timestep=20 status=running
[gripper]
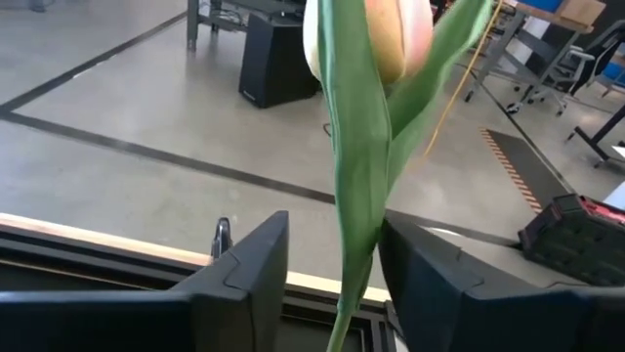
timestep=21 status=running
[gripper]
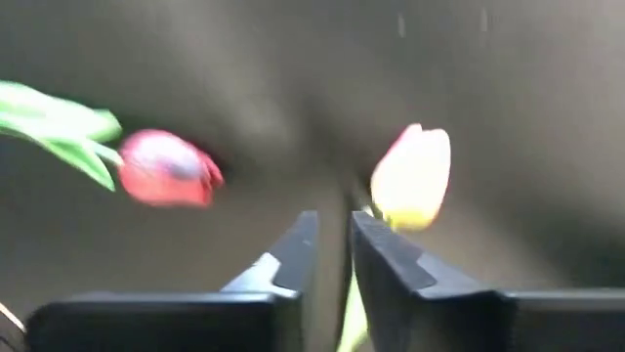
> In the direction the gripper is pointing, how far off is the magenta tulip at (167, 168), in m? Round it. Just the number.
0.04
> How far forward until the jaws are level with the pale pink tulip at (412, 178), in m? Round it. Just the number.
0.04
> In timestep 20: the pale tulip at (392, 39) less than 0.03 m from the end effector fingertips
no
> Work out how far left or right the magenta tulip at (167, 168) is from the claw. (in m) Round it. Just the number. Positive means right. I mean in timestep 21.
-0.08
